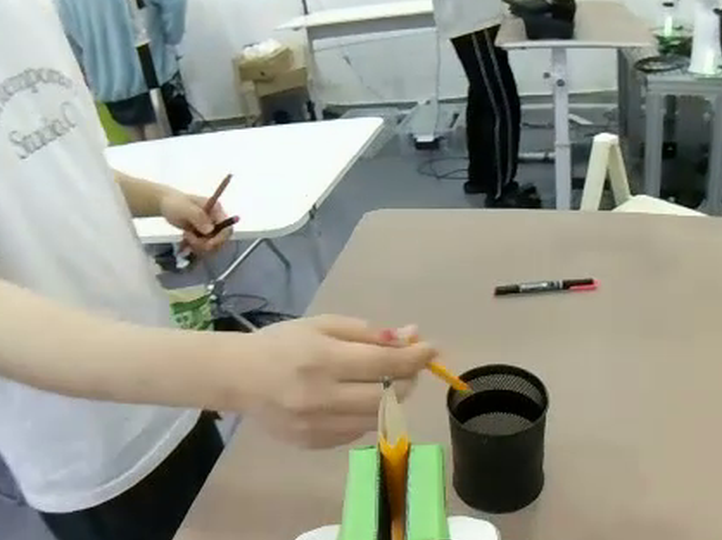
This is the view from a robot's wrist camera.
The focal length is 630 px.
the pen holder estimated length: 0.128 m.
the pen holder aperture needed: 0.072 m.
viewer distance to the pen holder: 0.498 m.
